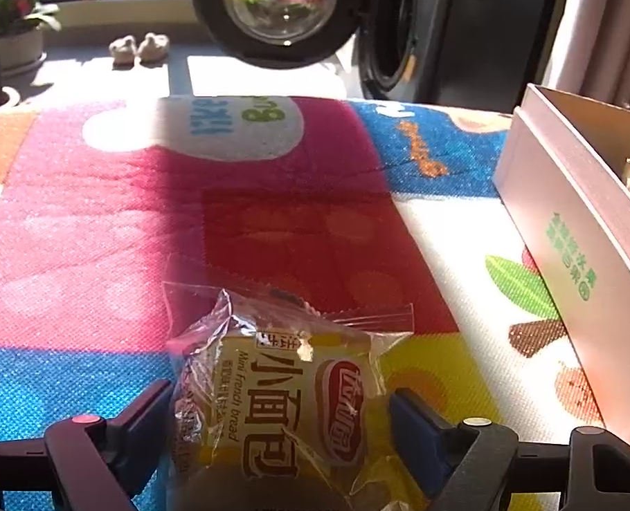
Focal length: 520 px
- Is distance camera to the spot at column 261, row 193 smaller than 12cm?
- no
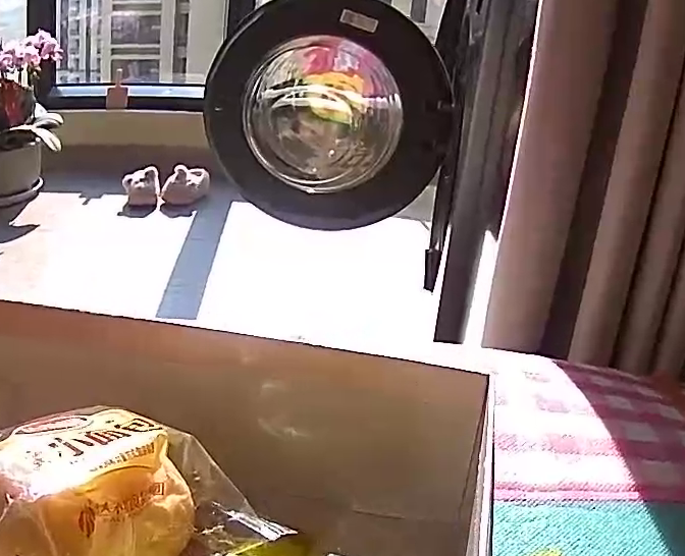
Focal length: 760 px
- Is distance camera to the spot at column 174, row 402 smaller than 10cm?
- no
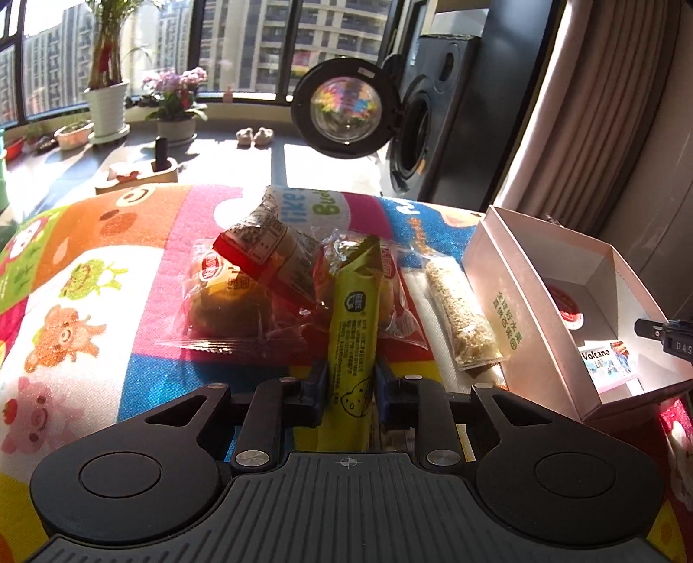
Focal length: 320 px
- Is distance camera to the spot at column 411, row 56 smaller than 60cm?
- no
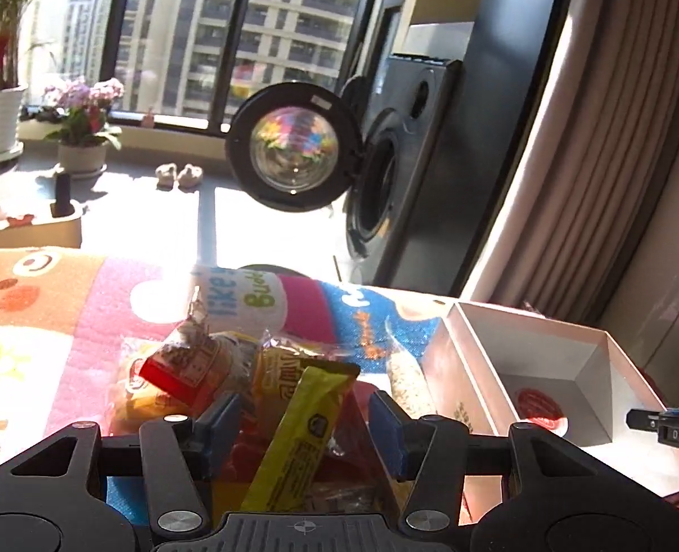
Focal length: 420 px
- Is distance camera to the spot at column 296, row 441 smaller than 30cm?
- yes
